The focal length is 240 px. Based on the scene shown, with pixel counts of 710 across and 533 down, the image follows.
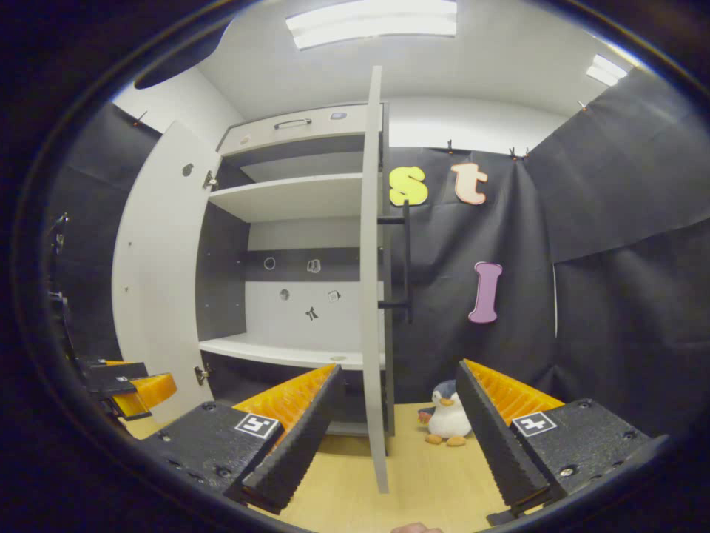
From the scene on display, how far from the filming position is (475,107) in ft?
3.448

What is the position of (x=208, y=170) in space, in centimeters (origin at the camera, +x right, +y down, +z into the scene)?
(-42.9, -30.3, 52.8)

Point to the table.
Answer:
(431, 481)

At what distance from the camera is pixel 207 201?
563mm

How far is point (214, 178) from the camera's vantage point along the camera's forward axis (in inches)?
21.98

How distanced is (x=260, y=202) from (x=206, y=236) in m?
0.195

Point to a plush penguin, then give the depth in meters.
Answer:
(447, 422), 0.533 meters

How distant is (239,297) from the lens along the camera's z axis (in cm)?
77.5

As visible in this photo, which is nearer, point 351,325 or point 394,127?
point 351,325

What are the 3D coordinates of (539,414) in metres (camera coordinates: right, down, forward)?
(0.069, 0.067, 0.053)

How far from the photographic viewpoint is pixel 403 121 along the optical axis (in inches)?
44.71

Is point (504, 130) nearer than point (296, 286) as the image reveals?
No

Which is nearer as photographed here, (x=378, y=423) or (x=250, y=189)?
(x=378, y=423)

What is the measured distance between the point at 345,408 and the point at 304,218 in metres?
0.703

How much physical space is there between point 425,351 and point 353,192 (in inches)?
30.30

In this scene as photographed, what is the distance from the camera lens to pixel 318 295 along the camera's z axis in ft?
2.569

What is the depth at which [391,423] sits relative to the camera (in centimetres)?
40.1

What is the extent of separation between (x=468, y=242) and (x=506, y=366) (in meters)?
0.656

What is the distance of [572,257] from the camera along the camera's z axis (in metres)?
0.647
